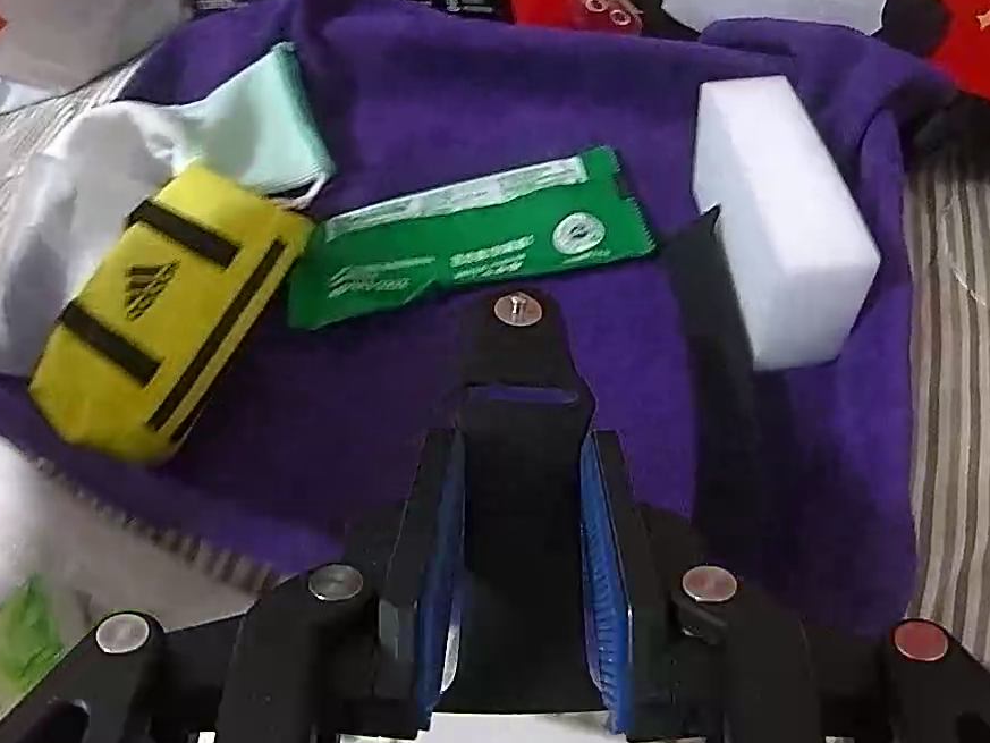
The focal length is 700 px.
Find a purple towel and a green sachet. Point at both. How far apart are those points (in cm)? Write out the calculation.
Purple towel: pixel (310, 430), depth: about 21.5 cm
Green sachet: pixel (567, 214), depth: about 24.6 cm
Difference across the image: about 11.1 cm
Depth difference = 24.6 - 21.5 = 3.1 cm
Distance = sqrt(difference across the image^2 + depth difference^2) = sqrt(11.1^2 + 3.1^2) = 11.5 cm
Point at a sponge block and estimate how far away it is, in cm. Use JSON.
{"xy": [794, 235], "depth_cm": 17.1}
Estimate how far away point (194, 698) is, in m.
0.06
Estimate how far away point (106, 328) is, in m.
0.20
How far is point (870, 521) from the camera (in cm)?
15.0
